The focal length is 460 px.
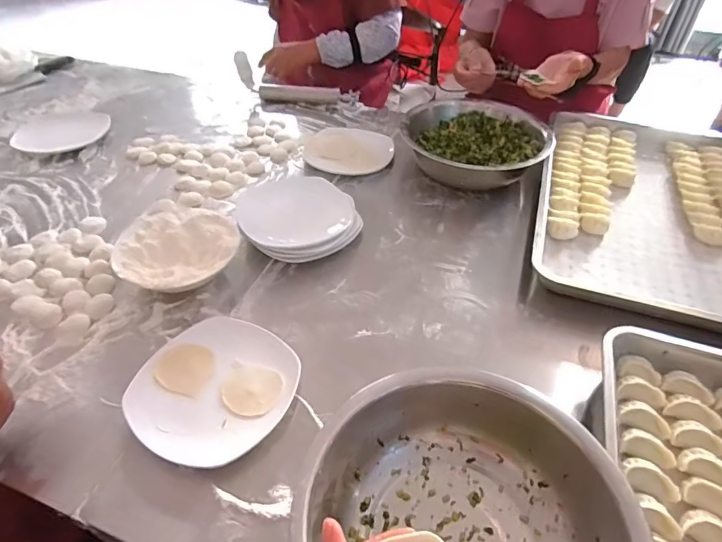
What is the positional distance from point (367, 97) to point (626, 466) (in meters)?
1.074

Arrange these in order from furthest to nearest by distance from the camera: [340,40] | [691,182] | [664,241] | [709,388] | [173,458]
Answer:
[340,40] > [691,182] > [664,241] > [709,388] > [173,458]

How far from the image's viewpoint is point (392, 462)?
480mm

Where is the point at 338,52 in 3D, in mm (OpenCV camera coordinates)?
(-56, -546, 1142)

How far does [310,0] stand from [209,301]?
97.2cm

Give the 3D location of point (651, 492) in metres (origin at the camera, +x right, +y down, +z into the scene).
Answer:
(0.291, 0.222, 0.456)

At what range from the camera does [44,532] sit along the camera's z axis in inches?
20.61

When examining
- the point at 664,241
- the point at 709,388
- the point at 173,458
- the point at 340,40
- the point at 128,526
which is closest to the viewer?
the point at 128,526

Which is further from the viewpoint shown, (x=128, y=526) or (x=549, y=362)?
(x=549, y=362)

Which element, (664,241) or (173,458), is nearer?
(173,458)

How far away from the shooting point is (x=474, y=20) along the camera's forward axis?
1.139 meters

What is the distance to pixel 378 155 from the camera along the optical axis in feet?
3.035

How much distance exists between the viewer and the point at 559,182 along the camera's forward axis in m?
0.852

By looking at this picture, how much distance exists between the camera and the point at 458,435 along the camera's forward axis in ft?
1.640

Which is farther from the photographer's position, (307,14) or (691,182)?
(307,14)

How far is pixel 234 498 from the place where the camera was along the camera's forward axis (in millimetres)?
461

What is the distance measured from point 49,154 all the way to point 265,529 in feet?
2.889

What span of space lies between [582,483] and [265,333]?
38.2 centimetres

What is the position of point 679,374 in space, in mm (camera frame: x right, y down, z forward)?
(387, 126, 553)

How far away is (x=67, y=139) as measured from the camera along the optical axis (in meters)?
0.966

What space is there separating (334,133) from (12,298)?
24.83 inches

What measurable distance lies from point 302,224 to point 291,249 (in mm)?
51

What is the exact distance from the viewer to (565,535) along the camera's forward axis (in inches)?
16.90
